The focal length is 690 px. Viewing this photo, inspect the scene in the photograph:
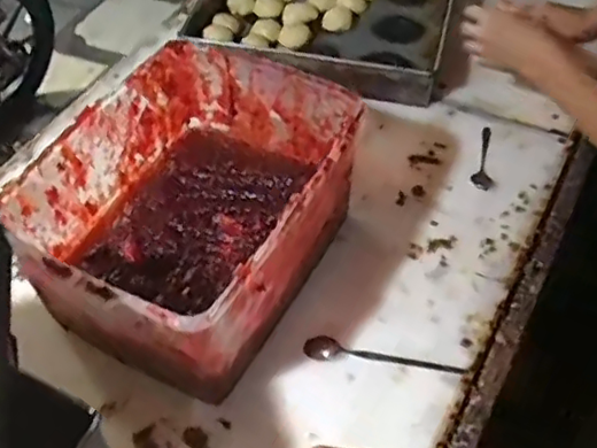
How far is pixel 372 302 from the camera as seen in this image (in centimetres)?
84.3

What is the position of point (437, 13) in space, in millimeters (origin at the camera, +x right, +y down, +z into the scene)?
(248, -376, 1250)

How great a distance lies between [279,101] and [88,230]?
29.5cm

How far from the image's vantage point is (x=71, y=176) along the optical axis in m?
0.812

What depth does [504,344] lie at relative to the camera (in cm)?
81.0

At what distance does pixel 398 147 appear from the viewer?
3.353ft

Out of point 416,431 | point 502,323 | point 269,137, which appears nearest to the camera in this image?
point 416,431

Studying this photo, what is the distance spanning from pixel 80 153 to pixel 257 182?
228 mm

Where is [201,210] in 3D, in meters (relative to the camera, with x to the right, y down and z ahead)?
(-0.124, -0.017, 0.875)

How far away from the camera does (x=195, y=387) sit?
74.1 centimetres

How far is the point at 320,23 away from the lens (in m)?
1.321

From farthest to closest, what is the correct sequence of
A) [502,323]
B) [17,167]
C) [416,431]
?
[17,167] > [502,323] > [416,431]

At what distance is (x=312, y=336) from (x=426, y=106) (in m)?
0.450

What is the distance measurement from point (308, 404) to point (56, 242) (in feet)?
1.166

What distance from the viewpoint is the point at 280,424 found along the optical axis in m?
0.753

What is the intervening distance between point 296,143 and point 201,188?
14.1 cm

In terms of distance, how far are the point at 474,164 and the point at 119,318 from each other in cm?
55.9

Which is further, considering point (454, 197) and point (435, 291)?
point (454, 197)

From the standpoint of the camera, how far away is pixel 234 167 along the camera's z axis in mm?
928

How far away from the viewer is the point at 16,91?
2650 millimetres

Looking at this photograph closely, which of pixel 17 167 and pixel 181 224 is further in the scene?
pixel 17 167

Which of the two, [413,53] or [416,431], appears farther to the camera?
[413,53]

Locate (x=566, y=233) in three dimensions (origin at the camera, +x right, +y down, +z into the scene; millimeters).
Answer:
(355, 13, 938)
